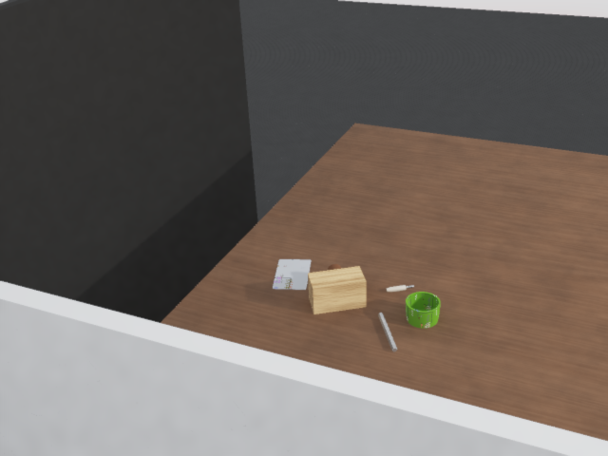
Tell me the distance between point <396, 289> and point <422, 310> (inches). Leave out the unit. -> 2.4
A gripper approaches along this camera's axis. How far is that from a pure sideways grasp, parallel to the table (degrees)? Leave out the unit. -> 30
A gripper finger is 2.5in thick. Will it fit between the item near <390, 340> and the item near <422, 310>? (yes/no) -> No
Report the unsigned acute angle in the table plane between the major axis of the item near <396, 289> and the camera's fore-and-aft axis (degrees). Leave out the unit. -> 81
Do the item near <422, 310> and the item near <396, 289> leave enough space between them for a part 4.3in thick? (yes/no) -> No
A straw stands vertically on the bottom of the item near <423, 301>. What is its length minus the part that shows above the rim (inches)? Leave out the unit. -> 1.1
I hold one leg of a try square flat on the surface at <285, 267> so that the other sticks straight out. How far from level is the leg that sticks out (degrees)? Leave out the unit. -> 90
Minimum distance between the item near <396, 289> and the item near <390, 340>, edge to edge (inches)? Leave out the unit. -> 2.3
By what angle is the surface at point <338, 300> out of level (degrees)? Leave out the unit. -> 90
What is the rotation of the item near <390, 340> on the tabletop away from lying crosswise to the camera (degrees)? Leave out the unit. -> 81
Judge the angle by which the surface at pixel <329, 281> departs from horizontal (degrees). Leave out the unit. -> 2
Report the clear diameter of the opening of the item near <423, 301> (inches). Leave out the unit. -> 1.8
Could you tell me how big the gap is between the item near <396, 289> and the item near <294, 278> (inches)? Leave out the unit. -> 4.9
